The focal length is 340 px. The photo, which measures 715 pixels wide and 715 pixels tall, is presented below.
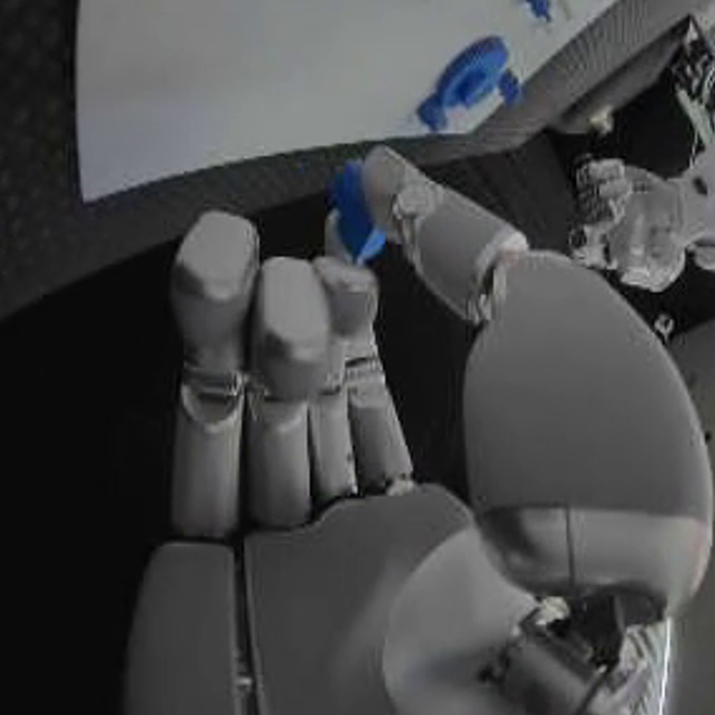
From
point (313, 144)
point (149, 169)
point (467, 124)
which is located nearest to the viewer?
point (149, 169)

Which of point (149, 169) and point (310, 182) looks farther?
point (310, 182)

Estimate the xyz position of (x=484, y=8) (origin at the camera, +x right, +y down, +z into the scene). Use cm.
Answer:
(7.1, -16.7, 14.7)

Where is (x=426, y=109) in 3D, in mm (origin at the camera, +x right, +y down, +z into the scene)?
(50, -152, 226)

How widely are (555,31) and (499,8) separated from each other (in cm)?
11.7

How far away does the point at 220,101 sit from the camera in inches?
4.87

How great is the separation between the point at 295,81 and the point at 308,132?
47mm

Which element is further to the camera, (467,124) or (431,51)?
(467,124)

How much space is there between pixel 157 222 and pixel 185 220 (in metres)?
0.021

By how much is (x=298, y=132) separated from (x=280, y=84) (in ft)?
0.151

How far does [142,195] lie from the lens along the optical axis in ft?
0.487

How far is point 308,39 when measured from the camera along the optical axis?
117 mm

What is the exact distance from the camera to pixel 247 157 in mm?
173

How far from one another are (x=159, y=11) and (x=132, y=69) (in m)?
0.021

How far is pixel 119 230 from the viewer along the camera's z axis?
0.159 meters

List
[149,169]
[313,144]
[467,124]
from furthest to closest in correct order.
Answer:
[467,124] → [313,144] → [149,169]

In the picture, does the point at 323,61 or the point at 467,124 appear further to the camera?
the point at 467,124

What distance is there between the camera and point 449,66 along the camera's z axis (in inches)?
7.57

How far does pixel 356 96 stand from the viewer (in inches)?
7.01

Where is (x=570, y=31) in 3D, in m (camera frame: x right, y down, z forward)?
(0.200, -0.251, 0.218)

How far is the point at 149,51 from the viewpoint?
84 mm

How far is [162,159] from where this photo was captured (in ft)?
0.436

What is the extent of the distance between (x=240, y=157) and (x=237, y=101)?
0.041 metres
